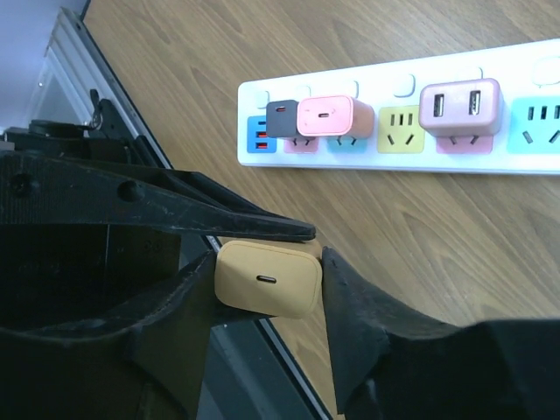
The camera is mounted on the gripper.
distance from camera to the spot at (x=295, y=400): 360 mm
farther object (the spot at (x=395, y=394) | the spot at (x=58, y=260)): The spot at (x=58, y=260)
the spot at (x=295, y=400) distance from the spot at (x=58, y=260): 305 mm
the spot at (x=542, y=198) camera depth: 230 mm
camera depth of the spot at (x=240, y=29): 358 mm
